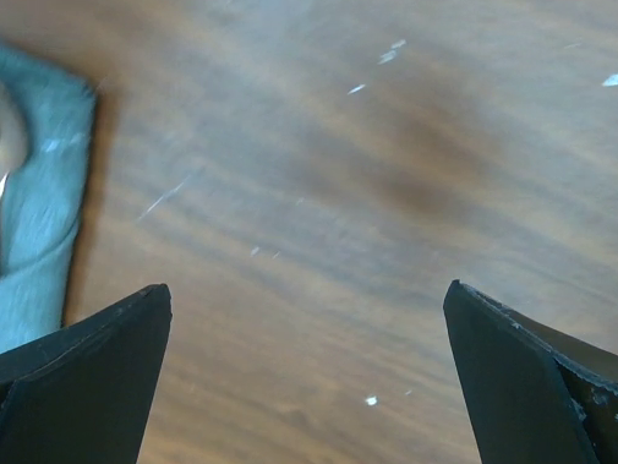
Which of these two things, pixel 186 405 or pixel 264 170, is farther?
pixel 186 405

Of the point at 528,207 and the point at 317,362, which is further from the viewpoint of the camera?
the point at 317,362

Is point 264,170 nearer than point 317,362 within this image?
Yes

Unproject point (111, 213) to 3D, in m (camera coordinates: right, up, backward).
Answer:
(-0.111, 0.010, -0.272)

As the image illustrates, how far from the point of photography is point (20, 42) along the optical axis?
0.256 metres

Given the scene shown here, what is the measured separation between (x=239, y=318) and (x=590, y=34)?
217mm

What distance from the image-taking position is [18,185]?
0.251m

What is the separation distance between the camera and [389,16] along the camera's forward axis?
0.695 feet

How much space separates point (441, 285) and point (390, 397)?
7.1 cm

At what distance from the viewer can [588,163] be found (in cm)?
21.0

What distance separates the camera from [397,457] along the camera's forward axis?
27.3 cm

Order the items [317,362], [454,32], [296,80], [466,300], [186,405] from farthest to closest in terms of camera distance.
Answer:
[186,405]
[317,362]
[296,80]
[454,32]
[466,300]

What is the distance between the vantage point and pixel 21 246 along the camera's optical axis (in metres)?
0.263

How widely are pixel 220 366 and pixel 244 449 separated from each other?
5.9 centimetres

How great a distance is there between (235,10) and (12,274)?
187mm

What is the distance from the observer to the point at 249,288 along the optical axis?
0.265 metres

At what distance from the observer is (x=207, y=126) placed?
0.804 ft

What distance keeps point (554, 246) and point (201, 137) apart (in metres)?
0.180

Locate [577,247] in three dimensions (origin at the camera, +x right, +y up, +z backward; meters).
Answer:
(0.124, -0.007, -0.220)

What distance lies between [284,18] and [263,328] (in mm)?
161

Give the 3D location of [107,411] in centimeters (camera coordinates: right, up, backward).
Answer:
(-4.4, -3.9, -10.4)

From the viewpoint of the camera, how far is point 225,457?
30.2 centimetres

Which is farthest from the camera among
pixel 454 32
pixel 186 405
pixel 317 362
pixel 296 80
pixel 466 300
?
pixel 186 405
